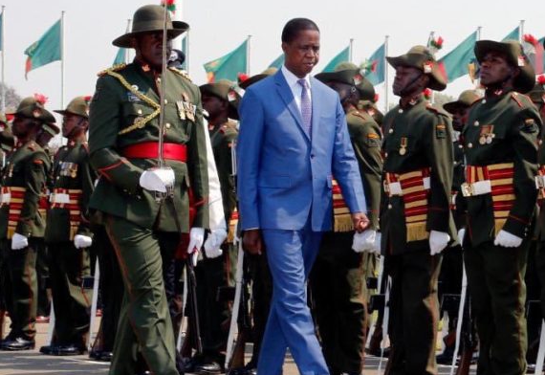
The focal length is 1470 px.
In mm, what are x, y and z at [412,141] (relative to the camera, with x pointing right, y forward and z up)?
(949, 9927, 314)

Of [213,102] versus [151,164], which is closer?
[151,164]

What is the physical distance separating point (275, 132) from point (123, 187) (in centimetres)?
113

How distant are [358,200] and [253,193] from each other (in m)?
0.67

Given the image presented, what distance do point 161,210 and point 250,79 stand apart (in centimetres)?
390

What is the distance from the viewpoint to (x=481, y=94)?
13.9 metres

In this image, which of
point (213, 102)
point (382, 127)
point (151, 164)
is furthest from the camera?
point (213, 102)

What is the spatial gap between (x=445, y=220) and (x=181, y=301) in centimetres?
314

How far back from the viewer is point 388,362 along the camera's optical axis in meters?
10.2

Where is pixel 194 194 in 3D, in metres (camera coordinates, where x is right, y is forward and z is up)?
(-0.48, 9.05, -0.04)

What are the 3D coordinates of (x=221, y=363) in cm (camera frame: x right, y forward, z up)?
(-42, 1210, -145)

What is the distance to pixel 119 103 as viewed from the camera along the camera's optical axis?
8818mm

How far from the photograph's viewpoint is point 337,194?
11414 millimetres

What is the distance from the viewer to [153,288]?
852cm

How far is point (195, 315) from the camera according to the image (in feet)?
34.5

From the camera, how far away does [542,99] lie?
12.1 metres

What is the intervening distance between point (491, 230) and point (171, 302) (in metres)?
2.92

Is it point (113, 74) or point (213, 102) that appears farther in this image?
point (213, 102)

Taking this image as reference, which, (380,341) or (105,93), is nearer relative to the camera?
(105,93)

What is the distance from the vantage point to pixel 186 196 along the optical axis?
29.4 ft

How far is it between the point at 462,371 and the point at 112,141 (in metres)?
2.82

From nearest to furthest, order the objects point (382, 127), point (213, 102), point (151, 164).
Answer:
point (151, 164)
point (382, 127)
point (213, 102)

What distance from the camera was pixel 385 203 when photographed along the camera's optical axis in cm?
1048
